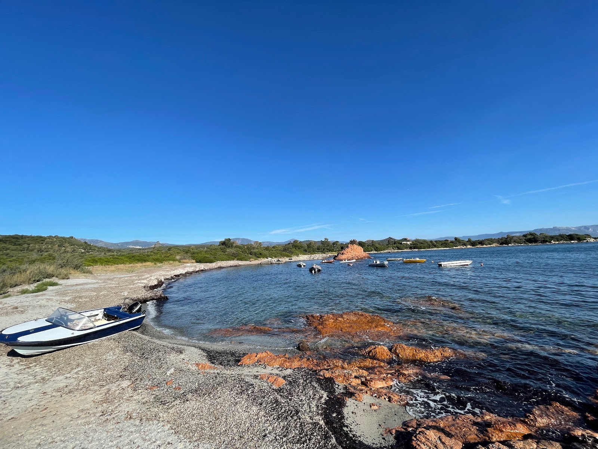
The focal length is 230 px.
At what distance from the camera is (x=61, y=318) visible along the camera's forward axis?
10.4 meters

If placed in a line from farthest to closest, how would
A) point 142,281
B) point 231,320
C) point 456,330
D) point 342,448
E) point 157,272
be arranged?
point 157,272
point 142,281
point 231,320
point 456,330
point 342,448

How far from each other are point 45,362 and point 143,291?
56.7 ft

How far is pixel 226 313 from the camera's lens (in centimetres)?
1884

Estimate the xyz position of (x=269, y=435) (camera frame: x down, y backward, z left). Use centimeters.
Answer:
(473, -520, 67)

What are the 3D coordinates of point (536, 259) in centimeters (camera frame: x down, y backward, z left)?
(728, -4838, -4939)

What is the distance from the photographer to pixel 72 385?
7492 millimetres

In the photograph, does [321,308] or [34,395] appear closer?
[34,395]

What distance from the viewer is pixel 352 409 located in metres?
6.20

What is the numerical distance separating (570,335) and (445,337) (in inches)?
226

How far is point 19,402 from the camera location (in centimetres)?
659

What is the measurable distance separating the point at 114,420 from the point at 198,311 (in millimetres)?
14772

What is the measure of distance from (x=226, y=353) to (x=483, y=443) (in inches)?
364

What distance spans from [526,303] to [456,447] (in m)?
18.6

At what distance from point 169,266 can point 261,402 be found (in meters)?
61.6

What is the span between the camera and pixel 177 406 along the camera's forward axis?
623 centimetres

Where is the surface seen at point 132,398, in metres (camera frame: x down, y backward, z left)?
(5.01, -6.69, 4.80)

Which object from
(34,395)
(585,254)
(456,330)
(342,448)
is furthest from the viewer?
(585,254)

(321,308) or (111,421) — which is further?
(321,308)

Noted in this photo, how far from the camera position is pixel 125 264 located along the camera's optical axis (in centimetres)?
5519

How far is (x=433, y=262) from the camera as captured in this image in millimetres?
60625

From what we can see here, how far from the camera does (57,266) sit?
33.8 m

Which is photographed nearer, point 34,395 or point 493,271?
point 34,395
